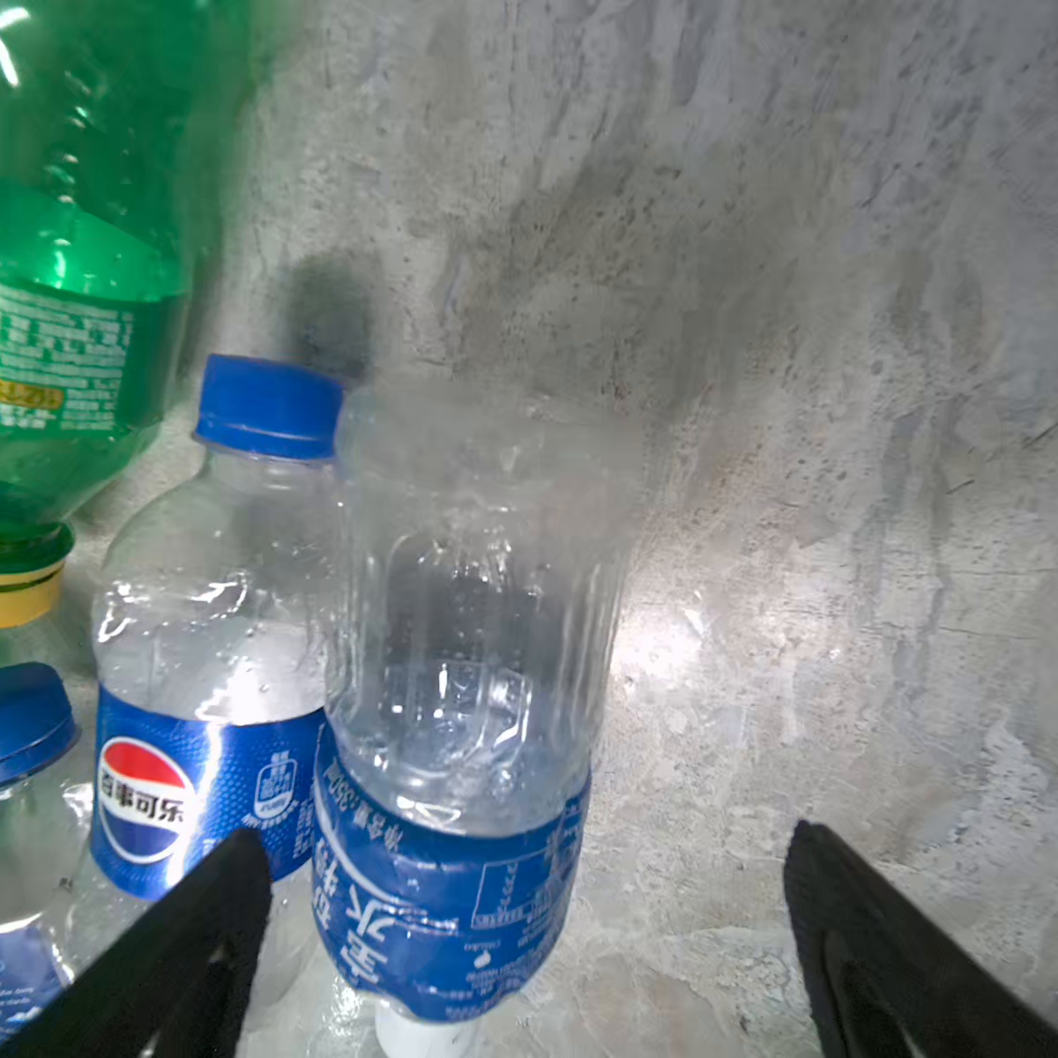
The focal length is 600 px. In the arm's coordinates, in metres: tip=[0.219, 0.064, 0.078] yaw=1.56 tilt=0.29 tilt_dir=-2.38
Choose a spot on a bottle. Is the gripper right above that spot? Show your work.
Bottle: pixel (459, 698)
Where the gripper would land: (537, 780)
Error right in the picture ≈ -0.015 m
Error up in the picture ≈ 0.015 m
Picture right, in the arm's axes = (cos(yaw), sin(yaw)) = (cos(1.56), sin(1.56)) = (0.011, 1.000)
Picture up, in the arm's axes = (-sin(yaw), cos(yaw)) = (-1.000, 0.011)
Move = error right * picture right + error up * picture up = -0.015 * (0.011, 1.000) + 0.015 * (-1.000, 0.011) = (-0.015, -0.015) m
Target = tip + move = (0.219, 0.064) + (-0.015, -0.015) = (0.204, 0.049) m
Distance to move = sqrt((-0.015)^2 + (-0.015)^2) = 0.021 m
Lined up (within 0.02 m)? 0.021 >= 0.02, so no
